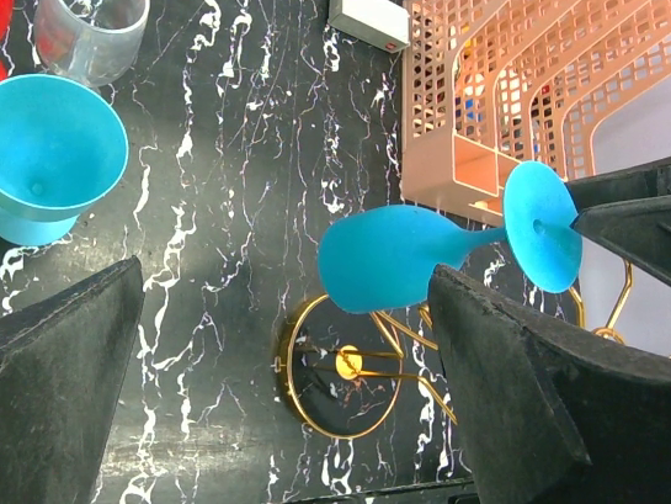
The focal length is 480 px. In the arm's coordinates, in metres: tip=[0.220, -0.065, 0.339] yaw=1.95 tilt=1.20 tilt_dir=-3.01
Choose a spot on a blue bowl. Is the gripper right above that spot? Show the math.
Blue bowl: pixel (47, 143)
Where the gripper would land: (86, 311)
Offset right in the image ≈ -0.056 m
Offset up in the image ≈ 0.108 m
Image right, in the arm's axes = (cos(yaw), sin(yaw)) = (cos(1.95), sin(1.95)) = (-0.370, 0.929)
Image up, in the arm's axes = (-sin(yaw), cos(yaw)) = (-0.929, -0.370)
Move = offset right × image right + offset up × image up = -0.056 × (-0.370, 0.929) + 0.108 × (-0.929, -0.370) = (-0.080, -0.092) m
New position = tip + move = (0.220, -0.065) + (-0.080, -0.092) = (0.140, -0.157) m
Length of the move = √((-0.080)² + (-0.092)²) = 0.122 m
Lined up (within 0.02 m)? 0.122 ≥ 0.02, so no
